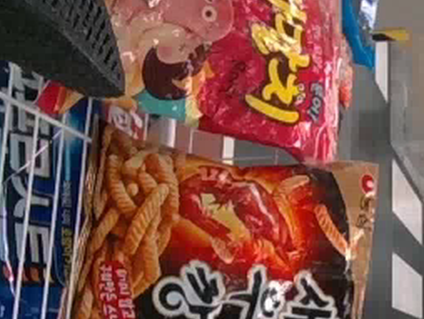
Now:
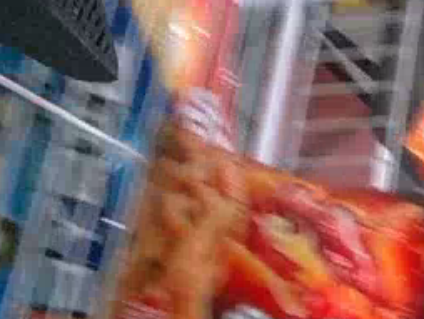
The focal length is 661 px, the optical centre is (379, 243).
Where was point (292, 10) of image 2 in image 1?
hidden
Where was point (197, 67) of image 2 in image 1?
hidden
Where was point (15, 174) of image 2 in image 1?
out of view
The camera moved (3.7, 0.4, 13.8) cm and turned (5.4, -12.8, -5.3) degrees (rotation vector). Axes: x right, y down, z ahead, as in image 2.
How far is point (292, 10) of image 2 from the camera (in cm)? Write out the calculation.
In image 1: hidden, so can't triangulate
Depth ≈ 47.4 cm
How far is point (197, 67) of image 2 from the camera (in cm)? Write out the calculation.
In image 1: hidden, so can't triangulate
Depth ≈ 41.2 cm
